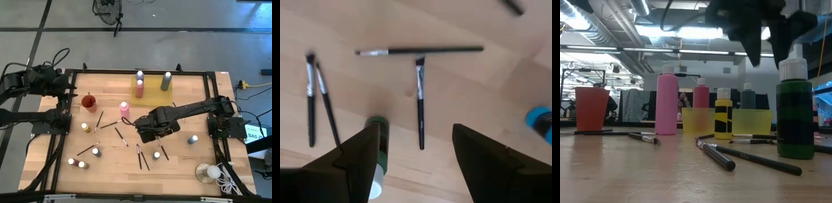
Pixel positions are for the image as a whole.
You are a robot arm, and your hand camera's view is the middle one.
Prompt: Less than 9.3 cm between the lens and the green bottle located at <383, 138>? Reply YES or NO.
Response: NO

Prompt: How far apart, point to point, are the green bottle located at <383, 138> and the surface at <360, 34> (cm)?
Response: about 11.9 cm

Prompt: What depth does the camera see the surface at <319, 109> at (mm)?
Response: about 228 mm

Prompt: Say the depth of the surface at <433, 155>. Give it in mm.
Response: about 282 mm

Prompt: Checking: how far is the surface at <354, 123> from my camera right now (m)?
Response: about 0.243 m

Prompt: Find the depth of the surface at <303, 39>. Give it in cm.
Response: about 18.8 cm

